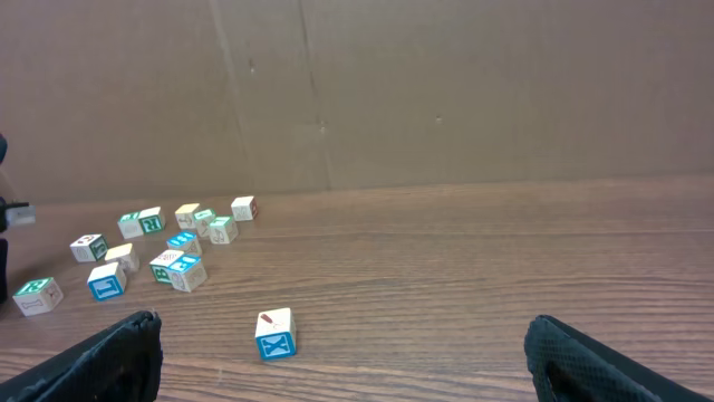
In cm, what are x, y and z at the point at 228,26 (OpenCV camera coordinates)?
(-19.7, -27.1, 56.3)

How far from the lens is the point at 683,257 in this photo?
1.229 feet

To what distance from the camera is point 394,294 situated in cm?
38.1

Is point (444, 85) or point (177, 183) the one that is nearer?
point (444, 85)

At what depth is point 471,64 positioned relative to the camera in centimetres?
53.3

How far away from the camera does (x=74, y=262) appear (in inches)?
20.98

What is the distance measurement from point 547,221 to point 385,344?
286mm

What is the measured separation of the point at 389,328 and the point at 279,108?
0.414m

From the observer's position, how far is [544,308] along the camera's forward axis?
33.7 centimetres

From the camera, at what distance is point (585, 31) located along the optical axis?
0.492m

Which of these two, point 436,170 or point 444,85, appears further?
point 436,170

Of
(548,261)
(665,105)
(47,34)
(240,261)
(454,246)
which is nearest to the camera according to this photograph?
(548,261)

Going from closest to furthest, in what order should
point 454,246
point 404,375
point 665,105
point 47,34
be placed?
point 404,375 < point 454,246 < point 665,105 < point 47,34

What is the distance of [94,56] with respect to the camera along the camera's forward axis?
636mm

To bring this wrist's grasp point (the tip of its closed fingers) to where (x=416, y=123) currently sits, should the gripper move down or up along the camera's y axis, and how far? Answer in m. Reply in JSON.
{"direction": "up", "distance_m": 0.157}

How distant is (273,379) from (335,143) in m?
0.400

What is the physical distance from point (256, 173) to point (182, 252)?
0.811 ft

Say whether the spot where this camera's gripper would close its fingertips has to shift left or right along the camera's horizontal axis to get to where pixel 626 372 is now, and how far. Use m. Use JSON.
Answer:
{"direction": "right", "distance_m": 0.051}

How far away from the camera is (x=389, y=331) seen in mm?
337

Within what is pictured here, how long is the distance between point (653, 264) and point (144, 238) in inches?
26.59

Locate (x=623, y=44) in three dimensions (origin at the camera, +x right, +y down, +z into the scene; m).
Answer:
(0.367, -0.212, 0.489)

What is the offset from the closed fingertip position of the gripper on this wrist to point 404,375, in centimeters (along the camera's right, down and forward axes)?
(4.1, 10.8, 19.7)

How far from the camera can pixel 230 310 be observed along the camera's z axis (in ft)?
1.283

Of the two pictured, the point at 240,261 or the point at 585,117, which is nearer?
the point at 240,261

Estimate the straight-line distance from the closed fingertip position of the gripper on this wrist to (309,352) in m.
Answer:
0.257

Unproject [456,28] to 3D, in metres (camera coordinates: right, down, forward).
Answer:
(0.148, -0.245, 0.516)

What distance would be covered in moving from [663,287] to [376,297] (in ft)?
0.899
